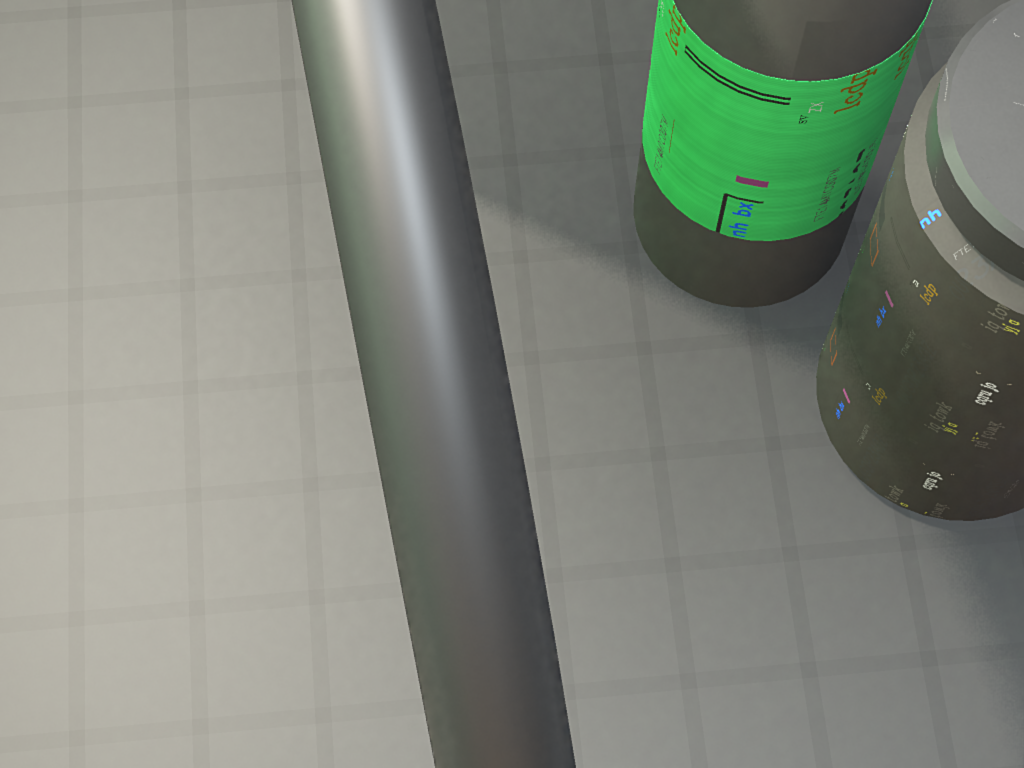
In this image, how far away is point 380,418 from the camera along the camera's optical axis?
180 millimetres

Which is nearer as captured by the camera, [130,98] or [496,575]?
[496,575]

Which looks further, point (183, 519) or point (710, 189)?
point (183, 519)

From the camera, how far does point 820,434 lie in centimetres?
48.9

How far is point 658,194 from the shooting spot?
18.74 inches

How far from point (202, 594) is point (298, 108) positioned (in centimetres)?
14.5

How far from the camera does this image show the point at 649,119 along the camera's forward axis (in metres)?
0.460

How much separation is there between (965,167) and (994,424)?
8.0 centimetres

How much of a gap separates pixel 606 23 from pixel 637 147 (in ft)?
0.139

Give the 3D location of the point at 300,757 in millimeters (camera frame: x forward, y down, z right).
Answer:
(456, 92, -52)

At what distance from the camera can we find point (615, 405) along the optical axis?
1.615 feet

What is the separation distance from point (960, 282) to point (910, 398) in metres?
0.058

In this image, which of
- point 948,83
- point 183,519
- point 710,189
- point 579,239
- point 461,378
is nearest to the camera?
point 461,378

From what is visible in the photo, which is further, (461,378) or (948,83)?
(948,83)

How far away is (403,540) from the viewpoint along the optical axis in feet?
0.594

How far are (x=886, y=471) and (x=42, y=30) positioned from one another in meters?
0.273

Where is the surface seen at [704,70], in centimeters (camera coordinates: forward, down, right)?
(40.9, -7.0, 4.3)

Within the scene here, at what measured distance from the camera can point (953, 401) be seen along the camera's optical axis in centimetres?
41.1

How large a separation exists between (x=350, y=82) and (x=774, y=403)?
1.073ft

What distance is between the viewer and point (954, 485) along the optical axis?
45.1 centimetres

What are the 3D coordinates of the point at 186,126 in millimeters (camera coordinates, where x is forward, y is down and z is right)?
(526, -73, -93)

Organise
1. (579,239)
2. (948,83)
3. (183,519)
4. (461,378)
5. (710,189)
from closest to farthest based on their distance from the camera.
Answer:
(461,378) < (948,83) < (710,189) < (183,519) < (579,239)

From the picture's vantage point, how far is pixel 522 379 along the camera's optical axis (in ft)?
1.625
